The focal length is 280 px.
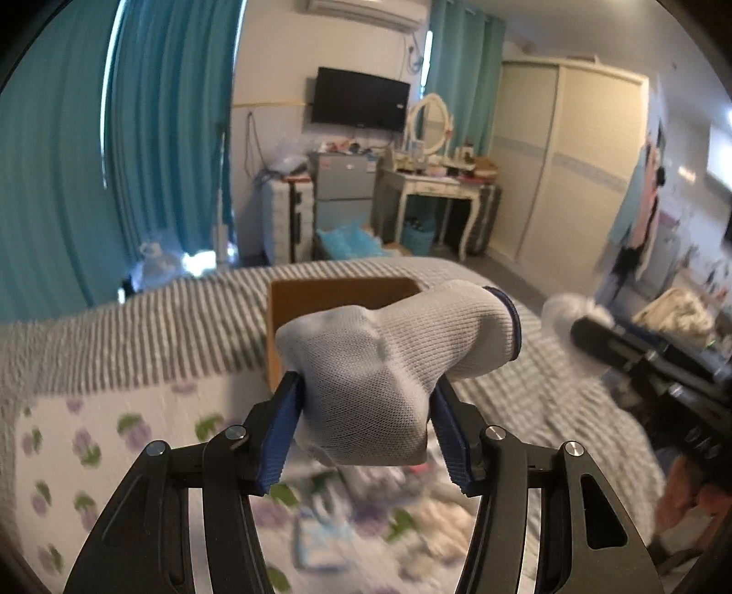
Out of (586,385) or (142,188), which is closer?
(586,385)

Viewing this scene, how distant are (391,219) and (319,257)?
2.160 ft

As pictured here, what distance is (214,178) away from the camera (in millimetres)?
1651

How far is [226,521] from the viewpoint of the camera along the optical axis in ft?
0.14

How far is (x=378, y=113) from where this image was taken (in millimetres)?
1722

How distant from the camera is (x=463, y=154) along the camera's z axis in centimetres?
210.6

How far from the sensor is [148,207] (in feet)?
4.92

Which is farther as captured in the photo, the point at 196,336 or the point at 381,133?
the point at 381,133

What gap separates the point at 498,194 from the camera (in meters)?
2.10

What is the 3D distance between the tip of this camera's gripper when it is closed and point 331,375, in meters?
0.03

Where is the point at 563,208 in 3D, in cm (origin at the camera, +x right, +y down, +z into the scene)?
(158.1, -78.5, 171.4)

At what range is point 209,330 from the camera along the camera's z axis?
1.379 feet

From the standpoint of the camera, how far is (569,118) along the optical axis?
136.8 centimetres

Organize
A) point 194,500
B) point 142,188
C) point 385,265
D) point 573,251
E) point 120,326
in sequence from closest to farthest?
1. point 194,500
2. point 120,326
3. point 385,265
4. point 142,188
5. point 573,251

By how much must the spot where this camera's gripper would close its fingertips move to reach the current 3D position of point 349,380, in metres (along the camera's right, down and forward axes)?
(-0.004, -0.009, -0.033)

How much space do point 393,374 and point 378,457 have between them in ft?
0.11

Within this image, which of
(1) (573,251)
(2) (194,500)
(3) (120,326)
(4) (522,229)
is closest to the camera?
(2) (194,500)

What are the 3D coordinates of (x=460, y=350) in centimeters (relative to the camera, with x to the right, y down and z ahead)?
(3.8, 1.7, 10.5)

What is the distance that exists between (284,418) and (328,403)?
0.70 inches

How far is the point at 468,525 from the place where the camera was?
0.23 meters

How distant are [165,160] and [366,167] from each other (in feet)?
4.62

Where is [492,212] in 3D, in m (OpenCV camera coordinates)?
(1.135, -0.831, 2.192)

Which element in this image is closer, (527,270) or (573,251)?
(573,251)

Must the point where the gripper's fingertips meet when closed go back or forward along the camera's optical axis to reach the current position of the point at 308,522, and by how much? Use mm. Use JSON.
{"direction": "forward", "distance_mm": 98}

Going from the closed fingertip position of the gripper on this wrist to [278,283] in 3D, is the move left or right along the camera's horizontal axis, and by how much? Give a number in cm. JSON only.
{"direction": "left", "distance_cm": 11.5}

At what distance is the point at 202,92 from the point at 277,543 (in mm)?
2208

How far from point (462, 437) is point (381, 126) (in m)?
2.22
